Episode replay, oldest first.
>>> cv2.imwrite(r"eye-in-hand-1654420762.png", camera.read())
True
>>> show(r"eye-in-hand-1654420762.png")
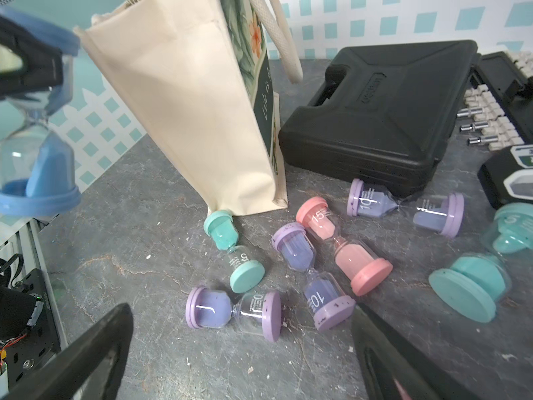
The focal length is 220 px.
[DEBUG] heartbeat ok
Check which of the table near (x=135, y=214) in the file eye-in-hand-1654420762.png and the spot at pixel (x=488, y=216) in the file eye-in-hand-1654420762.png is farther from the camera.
The table near (x=135, y=214) in the file eye-in-hand-1654420762.png
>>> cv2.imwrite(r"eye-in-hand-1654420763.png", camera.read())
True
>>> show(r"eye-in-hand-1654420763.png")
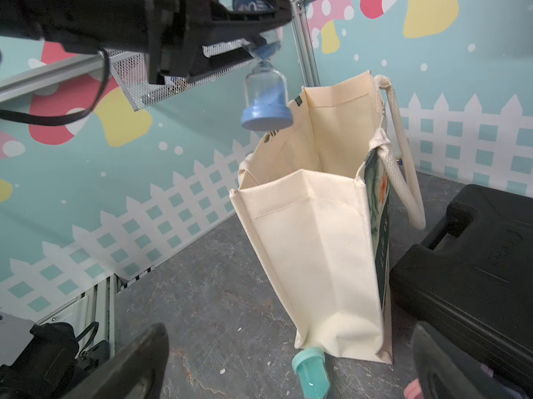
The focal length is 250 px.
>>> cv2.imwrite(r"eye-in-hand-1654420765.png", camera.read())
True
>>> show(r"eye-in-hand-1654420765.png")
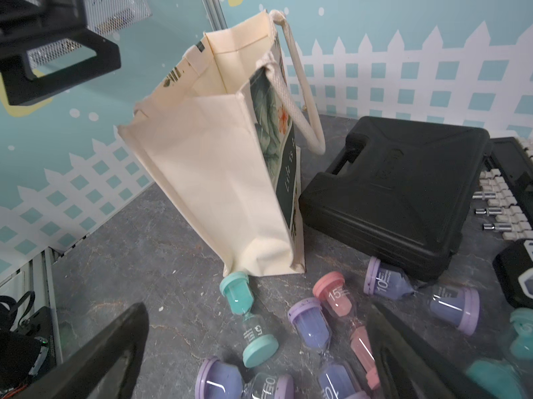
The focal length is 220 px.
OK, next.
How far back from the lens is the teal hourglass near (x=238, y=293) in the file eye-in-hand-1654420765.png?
30.8 centimetres
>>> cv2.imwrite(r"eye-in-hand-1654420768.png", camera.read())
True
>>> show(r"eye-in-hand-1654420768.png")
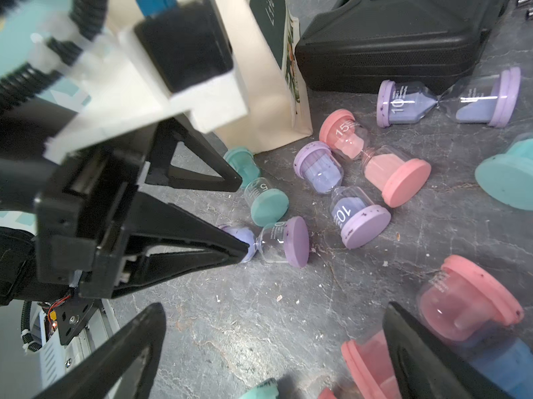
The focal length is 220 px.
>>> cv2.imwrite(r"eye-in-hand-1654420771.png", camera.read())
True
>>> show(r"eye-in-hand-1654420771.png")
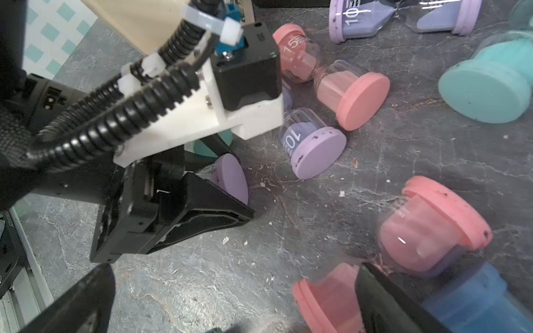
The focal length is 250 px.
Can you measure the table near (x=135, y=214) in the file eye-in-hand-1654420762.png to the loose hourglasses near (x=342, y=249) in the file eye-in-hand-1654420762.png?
34.9 centimetres
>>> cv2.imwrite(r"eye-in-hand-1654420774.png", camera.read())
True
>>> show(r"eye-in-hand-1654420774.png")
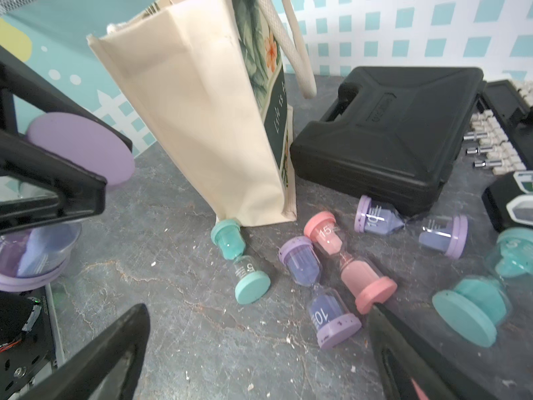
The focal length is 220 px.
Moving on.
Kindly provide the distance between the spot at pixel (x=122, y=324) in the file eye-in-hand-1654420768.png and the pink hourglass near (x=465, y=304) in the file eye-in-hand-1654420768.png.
37.1 centimetres
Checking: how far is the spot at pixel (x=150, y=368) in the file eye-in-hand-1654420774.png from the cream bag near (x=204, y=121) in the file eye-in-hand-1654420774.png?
27.5 centimetres
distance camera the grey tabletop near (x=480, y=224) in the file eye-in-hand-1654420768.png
16.7 centimetres
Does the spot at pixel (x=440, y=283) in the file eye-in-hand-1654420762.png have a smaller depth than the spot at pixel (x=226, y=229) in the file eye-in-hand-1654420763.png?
Yes
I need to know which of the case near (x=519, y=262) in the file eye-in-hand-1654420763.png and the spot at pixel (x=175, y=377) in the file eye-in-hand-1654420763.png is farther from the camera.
The spot at pixel (x=175, y=377) in the file eye-in-hand-1654420763.png
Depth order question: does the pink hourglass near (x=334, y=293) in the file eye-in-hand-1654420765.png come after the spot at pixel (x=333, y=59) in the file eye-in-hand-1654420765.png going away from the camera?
No
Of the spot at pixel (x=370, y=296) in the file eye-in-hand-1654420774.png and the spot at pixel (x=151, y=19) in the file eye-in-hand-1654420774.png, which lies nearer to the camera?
The spot at pixel (x=151, y=19) in the file eye-in-hand-1654420774.png
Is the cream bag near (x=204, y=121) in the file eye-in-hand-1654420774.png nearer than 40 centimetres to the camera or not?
Yes
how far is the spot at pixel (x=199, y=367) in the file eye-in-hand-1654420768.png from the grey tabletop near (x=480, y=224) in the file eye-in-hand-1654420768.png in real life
27.8 centimetres
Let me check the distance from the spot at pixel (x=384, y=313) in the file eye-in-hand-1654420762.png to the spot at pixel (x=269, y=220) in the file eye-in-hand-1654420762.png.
14.1 centimetres
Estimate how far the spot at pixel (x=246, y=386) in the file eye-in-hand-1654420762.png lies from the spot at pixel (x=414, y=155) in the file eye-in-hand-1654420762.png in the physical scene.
26.6 centimetres
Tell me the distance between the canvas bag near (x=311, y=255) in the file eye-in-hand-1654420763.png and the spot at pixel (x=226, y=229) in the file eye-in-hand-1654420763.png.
36.6 centimetres
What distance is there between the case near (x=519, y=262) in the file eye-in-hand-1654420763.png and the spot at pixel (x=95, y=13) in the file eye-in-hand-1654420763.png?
43.5 centimetres
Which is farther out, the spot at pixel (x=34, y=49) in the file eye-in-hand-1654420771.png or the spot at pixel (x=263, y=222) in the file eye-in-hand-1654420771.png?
The spot at pixel (x=34, y=49) in the file eye-in-hand-1654420771.png
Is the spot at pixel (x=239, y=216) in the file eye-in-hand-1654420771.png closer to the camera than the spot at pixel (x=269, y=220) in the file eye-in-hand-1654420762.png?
Yes
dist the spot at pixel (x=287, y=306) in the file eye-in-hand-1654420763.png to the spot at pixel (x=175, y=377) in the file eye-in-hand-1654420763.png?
20.7 centimetres
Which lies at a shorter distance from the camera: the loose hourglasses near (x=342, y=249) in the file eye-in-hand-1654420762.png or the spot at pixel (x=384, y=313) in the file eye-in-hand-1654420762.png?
The spot at pixel (x=384, y=313) in the file eye-in-hand-1654420762.png
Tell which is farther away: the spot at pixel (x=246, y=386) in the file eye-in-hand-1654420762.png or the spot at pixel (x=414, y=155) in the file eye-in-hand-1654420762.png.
The spot at pixel (x=414, y=155) in the file eye-in-hand-1654420762.png
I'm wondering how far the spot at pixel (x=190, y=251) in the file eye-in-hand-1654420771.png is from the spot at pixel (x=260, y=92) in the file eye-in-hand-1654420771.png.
16.3 centimetres
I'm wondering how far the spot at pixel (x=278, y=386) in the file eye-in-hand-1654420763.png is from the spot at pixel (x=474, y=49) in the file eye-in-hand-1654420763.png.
59.3 centimetres
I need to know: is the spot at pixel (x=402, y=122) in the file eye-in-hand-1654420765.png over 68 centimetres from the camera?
No
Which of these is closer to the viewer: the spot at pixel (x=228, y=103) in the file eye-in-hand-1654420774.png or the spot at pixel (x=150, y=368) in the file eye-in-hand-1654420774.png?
The spot at pixel (x=228, y=103) in the file eye-in-hand-1654420774.png
